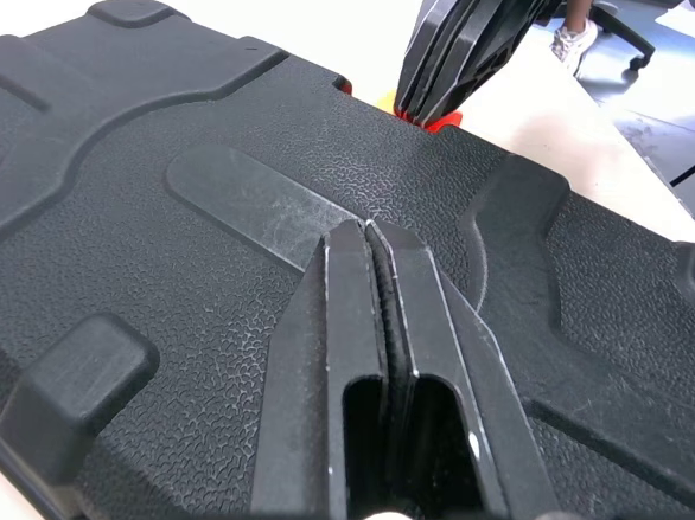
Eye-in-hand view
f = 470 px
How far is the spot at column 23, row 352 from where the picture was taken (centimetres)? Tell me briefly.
Approximately 10.8 cm.

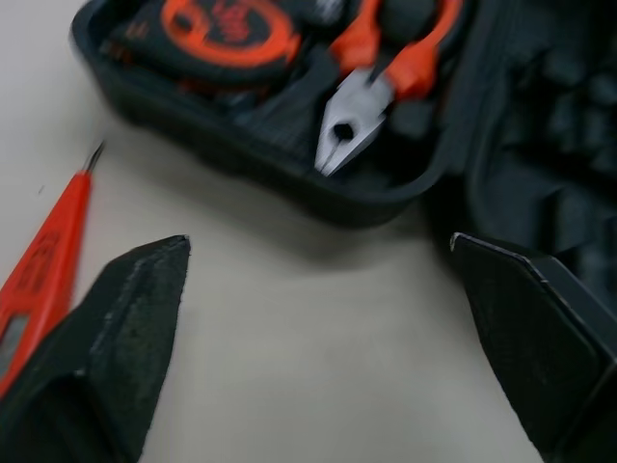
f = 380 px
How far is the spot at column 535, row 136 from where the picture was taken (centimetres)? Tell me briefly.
Approximately 16.5 cm.

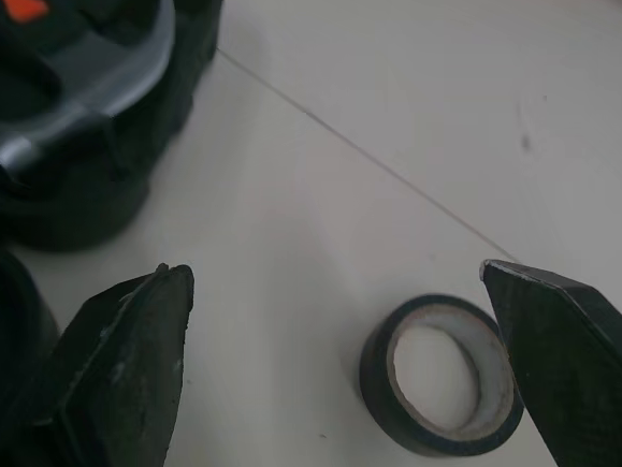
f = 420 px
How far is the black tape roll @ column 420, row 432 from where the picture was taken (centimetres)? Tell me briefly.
Approximately 12.7 cm.

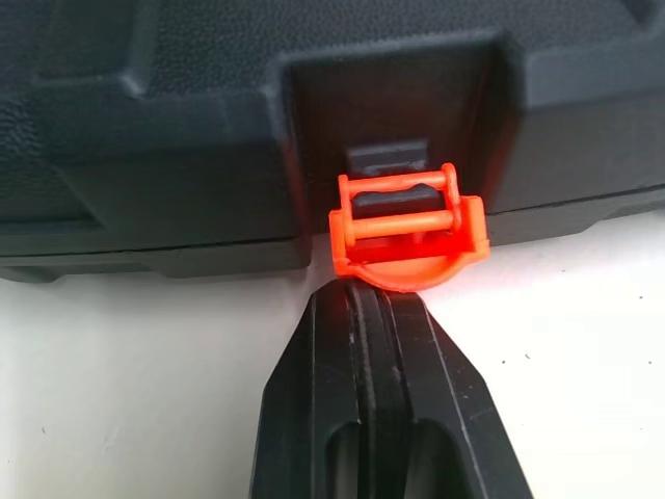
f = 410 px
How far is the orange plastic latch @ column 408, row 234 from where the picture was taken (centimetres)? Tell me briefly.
Approximately 7.4 cm.

